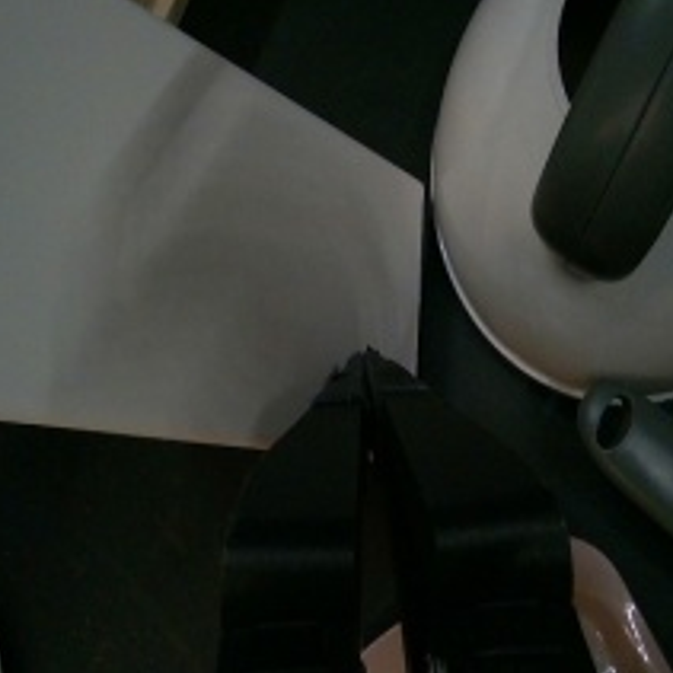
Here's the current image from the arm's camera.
point column 342, row 492 vs point column 374, row 52, which is further away
Options: point column 374, row 52 | point column 342, row 492

point column 374, row 52

For the log: distance between point column 199, row 11 and the black handle @ column 620, row 138?
Options: 436 mm | 210 mm

210 mm

How far is point column 610, row 205 from me, looking through this camera?
Options: 44 mm | 91 mm | 188 mm

91 mm

Give the depth of point column 113, row 17 relative to the camera.
Options: 93 mm | 197 mm | 44 mm | 21 mm

93 mm

Camera distance of point column 199, row 11?
Options: 61 mm | 236 mm | 31 mm | 120 mm

236 mm

Give me the range from the camera to the black handle @ column 620, row 138.
Options: 44 mm | 86 mm

86 mm

Can you tell me whether point column 569, row 352 or point column 384, row 84 is closer to the camera?
Options: point column 569, row 352 | point column 384, row 84

point column 569, row 352

